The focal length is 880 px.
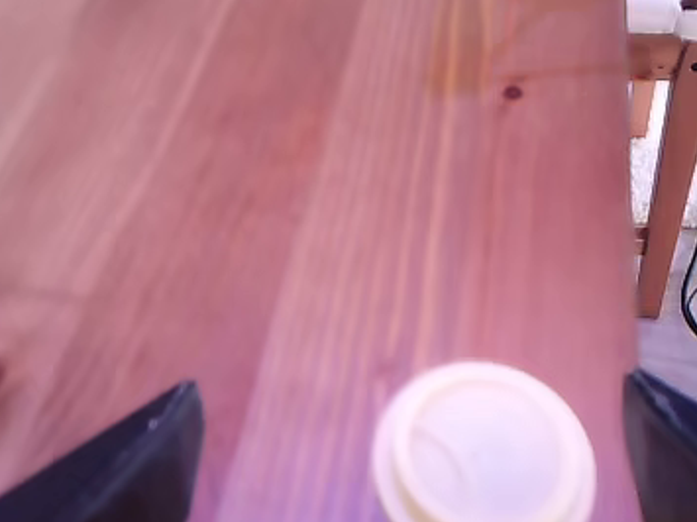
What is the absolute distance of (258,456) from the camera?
0.20 meters

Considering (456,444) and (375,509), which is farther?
(375,509)

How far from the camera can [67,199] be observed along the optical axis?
9.60 inches

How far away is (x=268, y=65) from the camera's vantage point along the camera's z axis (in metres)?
0.28

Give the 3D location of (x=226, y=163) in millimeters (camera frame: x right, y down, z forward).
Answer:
(-34, -28, 250)

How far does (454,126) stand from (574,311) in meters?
0.07

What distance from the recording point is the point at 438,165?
0.25 m

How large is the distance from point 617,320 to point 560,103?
0.08m

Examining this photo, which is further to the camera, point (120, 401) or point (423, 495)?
point (120, 401)

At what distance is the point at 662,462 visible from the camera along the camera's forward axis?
0.363ft

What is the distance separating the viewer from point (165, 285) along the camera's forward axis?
225 mm

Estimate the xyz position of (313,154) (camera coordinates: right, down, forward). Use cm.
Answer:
(-1.0, -3.1, 25.1)

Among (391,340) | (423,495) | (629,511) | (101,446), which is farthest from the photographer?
(391,340)

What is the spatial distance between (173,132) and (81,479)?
6.77 inches

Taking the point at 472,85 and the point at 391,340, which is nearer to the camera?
the point at 391,340

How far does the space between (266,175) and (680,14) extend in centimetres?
59.9

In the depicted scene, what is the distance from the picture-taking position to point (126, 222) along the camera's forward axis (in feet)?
0.78

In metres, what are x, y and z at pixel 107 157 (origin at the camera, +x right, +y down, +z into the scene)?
(-0.069, -0.029, 0.253)

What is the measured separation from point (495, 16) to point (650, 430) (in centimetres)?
20.0

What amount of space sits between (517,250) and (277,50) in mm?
106

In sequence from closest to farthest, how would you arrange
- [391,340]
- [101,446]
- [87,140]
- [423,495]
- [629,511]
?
1. [101,446]
2. [423,495]
3. [629,511]
4. [391,340]
5. [87,140]

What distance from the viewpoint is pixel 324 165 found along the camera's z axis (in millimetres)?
248

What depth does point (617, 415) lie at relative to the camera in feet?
0.65
